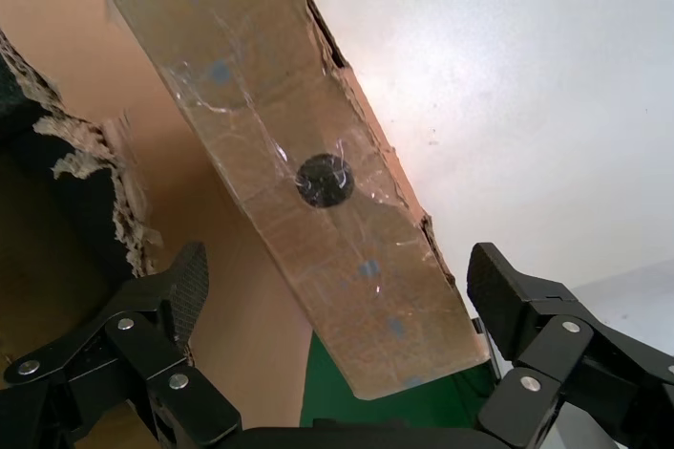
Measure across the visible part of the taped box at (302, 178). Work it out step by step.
Real size ≈ 5.4 cm
Opposite edges: (245, 213), (380, 131)
Size in pixels = sqrt((380 - 245)^2 + (213 - 131)^2) = 158 px
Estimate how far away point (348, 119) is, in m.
0.132
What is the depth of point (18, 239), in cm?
44.5
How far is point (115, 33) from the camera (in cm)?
24.9
